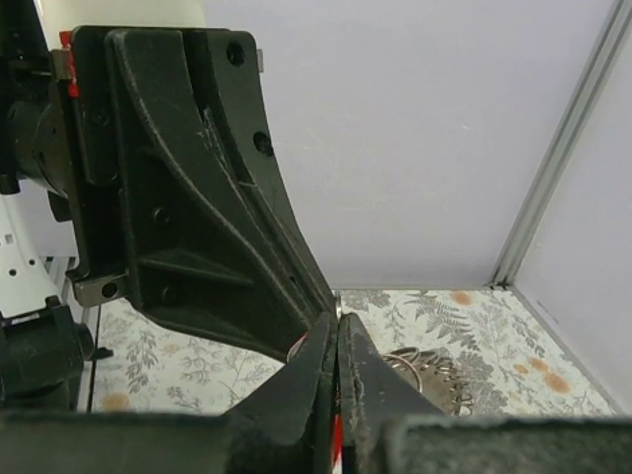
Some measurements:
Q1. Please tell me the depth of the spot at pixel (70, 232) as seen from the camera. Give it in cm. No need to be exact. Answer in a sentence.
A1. The camera sees the spot at pixel (70, 232) at a depth of 78 centimetres.

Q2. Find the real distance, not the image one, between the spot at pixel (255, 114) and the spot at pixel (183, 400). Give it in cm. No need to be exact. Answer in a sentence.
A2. Measured in 3D, the distance from the spot at pixel (255, 114) to the spot at pixel (183, 400) is 49 centimetres.

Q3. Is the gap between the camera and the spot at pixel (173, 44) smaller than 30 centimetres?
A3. yes

